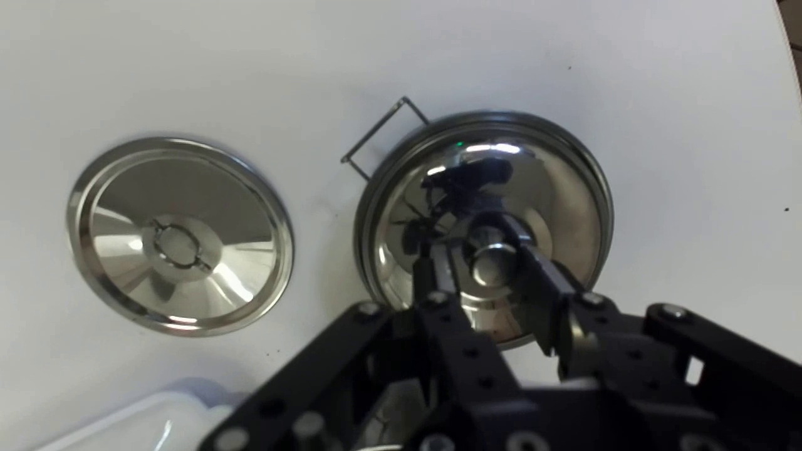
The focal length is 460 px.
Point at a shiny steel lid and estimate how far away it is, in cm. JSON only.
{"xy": [179, 224], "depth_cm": 21.1}
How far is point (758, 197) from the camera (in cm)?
21.7
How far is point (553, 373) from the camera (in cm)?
25.7
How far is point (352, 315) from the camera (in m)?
0.117
